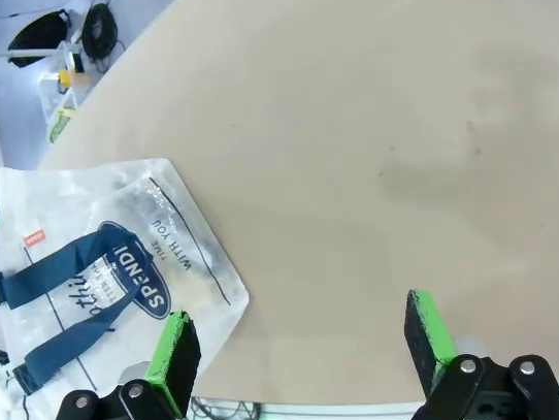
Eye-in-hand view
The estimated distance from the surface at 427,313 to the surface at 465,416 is 1.7 inches.
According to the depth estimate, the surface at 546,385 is 2.7 inches from the camera.
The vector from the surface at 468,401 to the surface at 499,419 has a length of 0.9 inches.
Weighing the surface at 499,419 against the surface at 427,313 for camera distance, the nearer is the surface at 499,419.
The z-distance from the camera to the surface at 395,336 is 12.9 inches.
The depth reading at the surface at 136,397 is 3.3 inches.
